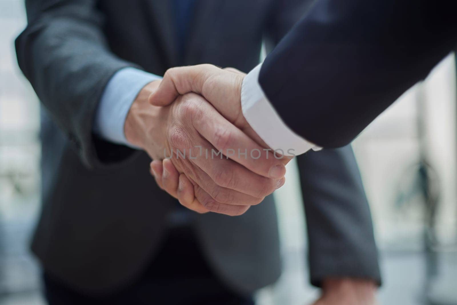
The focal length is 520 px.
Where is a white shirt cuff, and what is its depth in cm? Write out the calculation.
Location: (269, 119)
Edge pixels: (243, 80), (296, 155)
Apparent size = √((296 - 243)² + (155 - 80)²) = 92 px
Real size ≈ 8.5 cm
Distance from the camera = focal length · real size / apparent size = 520 · 8.5 / 92 = 48.0 cm
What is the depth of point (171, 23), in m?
0.683
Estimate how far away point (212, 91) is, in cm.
49.9
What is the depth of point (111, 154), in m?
0.612
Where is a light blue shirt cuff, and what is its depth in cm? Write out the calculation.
Location: (118, 103)
Edge pixels: (103, 138), (135, 68)
Apparent size = √((135 - 103)² + (138 - 68)²) = 77 px
Real size ≈ 8.5 cm
Distance from the camera = focal length · real size / apparent size = 520 · 8.5 / 77 = 57.4 cm
